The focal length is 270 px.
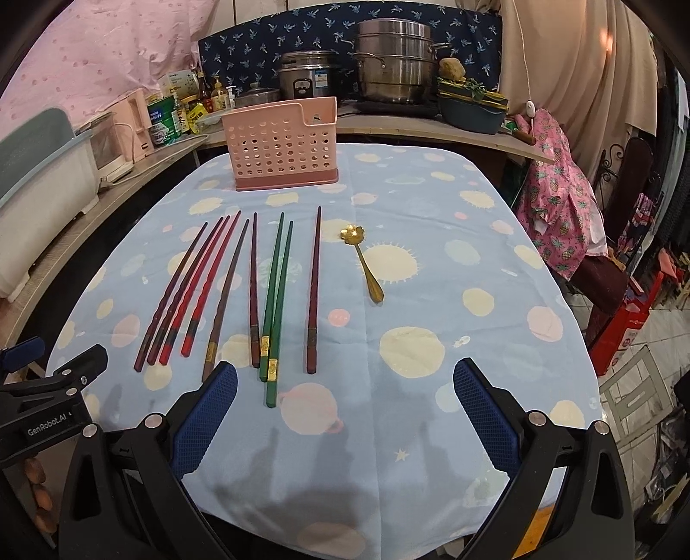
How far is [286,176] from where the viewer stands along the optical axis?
0.41m

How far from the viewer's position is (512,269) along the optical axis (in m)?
0.28

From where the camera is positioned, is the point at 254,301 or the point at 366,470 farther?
the point at 254,301

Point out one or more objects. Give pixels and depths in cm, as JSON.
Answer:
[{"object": "tablecloth", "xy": [452, 267], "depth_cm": 28.1}]

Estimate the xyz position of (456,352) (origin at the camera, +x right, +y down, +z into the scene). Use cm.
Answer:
(9.4, 5.3, 21.0)

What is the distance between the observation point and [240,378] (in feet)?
0.65

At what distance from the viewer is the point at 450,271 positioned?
0.28m

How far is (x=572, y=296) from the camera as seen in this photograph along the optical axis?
0.94m

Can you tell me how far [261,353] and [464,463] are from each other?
0.18 m

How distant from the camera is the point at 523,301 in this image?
0.24 meters

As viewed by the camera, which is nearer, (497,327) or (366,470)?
(366,470)

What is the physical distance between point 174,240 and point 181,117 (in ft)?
2.93

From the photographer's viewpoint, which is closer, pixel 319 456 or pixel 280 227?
pixel 319 456

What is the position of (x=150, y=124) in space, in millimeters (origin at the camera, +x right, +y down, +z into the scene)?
(-613, -516, 540)

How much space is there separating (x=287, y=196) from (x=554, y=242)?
34.60 inches

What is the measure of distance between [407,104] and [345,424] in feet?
2.99

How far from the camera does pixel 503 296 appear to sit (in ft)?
0.82

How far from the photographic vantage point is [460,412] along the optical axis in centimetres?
17.4
